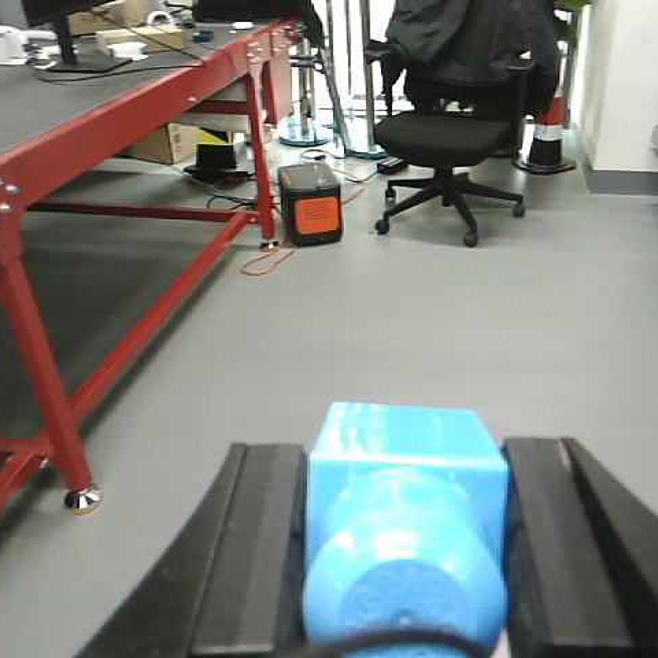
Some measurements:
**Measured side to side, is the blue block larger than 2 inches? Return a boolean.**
False

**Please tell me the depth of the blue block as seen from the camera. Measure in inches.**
3.3 inches.

